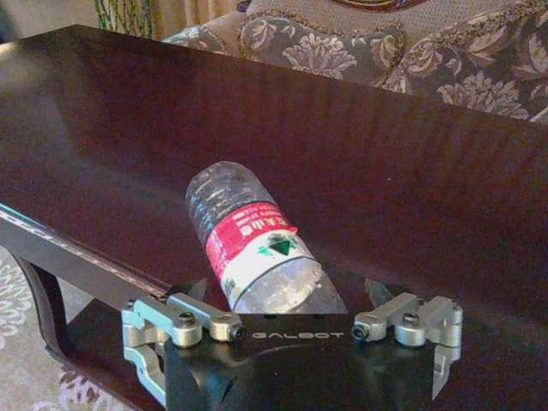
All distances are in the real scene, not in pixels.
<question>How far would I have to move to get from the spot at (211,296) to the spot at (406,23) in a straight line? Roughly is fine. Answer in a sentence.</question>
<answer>In the real scene, the spot at (211,296) and the spot at (406,23) are separated by 61 in, point to point.</answer>
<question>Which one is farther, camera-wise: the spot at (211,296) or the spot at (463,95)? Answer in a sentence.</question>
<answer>Between the spot at (211,296) and the spot at (463,95), the object deeper in the scene is the spot at (463,95).</answer>
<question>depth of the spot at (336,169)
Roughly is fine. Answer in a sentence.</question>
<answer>Seen from the camera, the spot at (336,169) lies at a depth of 15 in.</answer>
